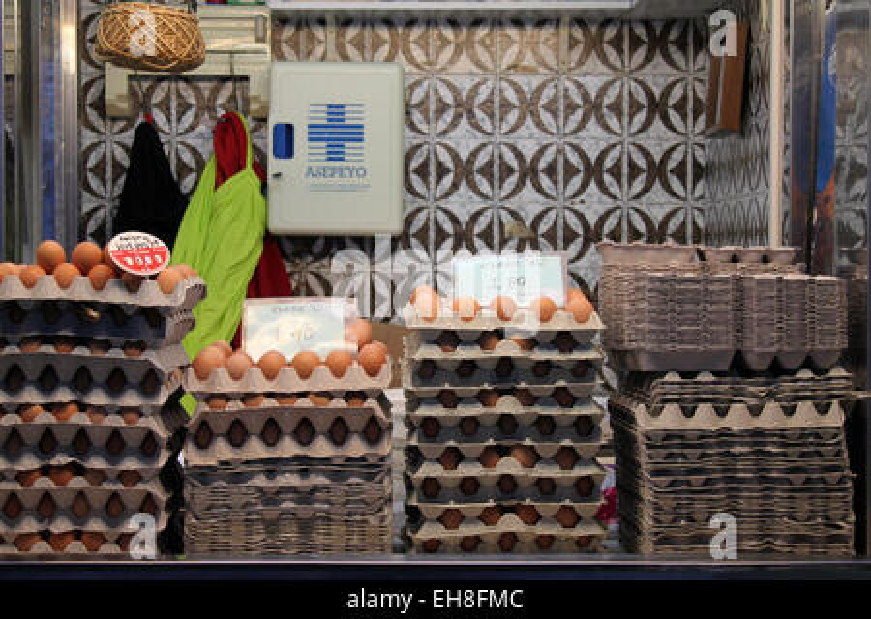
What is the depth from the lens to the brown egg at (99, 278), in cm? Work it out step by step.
Edges: (110, 266), (92, 287)
Physical size parallel to the image plane ~ 5.4 cm
Size in the image = sqrt((110 - 92)**2 + (287 - 266)**2) = 28 px
Focal length ~ 920 px
Depth = focal length * physical size / size in the image = 920 * 5.4 / 28 = 177.4 cm
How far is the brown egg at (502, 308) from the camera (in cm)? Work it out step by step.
Edges: (491, 308), (517, 308)
Physical size parallel to the image plane ~ 5.2 cm
Size in the image = 517 - 491 = 26 px
Depth = focal length * physical size / size in the image = 920 * 5.2 / 26 = 184.0 cm
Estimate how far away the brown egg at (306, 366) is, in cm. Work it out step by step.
Edges: (316, 353), (297, 375)
Physical size parallel to the image plane ~ 5.6 cm
Size in the image = sqrt((316 - 297)**2 + (375 - 353)**2) = 29 px
Depth = focal length * physical size / size in the image = 920 * 5.6 / 29 = 177.7 cm
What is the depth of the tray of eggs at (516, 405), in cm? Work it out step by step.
Edges: (405, 407), (601, 407)
Physical size parallel to the image plane ~ 38.2 cm
Size in the image = 601 - 405 = 196 px
Depth = focal length * physical size / size in the image = 920 * 38.2 / 196 = 179.3 cm
